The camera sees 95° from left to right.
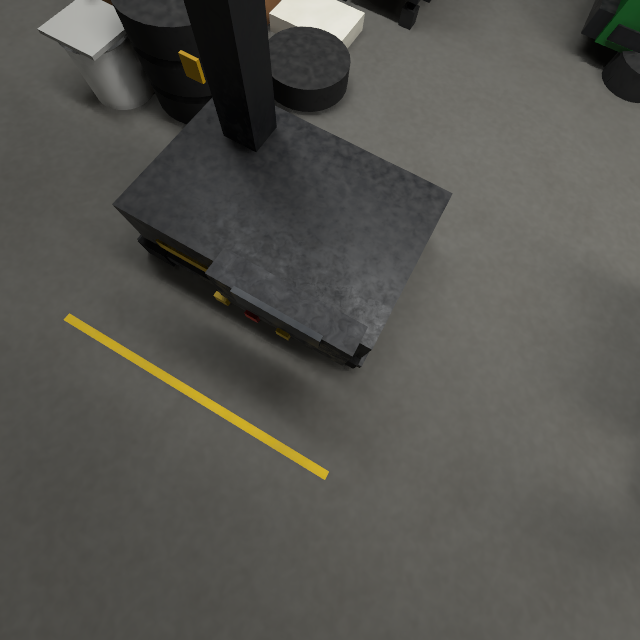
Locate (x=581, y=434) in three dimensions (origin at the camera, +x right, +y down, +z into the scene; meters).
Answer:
(1.303, 0.570, 1.446)

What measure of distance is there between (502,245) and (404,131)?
981 mm

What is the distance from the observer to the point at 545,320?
1605 millimetres

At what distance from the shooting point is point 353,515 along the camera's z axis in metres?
1.29

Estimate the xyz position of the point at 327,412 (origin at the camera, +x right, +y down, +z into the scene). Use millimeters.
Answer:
(36, 448, 1407)

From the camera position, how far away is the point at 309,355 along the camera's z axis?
1.48 metres

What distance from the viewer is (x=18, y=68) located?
1882mm

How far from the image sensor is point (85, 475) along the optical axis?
4.188 feet

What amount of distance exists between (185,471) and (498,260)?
1977 millimetres

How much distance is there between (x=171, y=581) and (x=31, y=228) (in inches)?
74.14

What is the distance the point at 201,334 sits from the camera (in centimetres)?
147.6

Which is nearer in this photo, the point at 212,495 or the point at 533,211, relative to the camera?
the point at 212,495

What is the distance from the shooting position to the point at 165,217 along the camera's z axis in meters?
1.23

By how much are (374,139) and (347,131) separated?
184mm

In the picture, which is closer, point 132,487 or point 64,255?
point 132,487

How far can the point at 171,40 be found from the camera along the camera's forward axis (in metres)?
1.38

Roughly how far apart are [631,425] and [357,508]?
145.6 centimetres

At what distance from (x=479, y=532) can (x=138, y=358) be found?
1.78 m

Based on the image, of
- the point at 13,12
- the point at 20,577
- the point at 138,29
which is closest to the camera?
the point at 20,577

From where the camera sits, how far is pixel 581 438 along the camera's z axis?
1441 millimetres

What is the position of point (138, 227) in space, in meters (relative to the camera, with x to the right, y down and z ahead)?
(-0.845, -0.431, 1.353)

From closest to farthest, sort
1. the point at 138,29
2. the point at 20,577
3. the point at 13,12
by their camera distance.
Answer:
the point at 20,577
the point at 138,29
the point at 13,12

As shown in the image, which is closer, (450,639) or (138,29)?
(450,639)
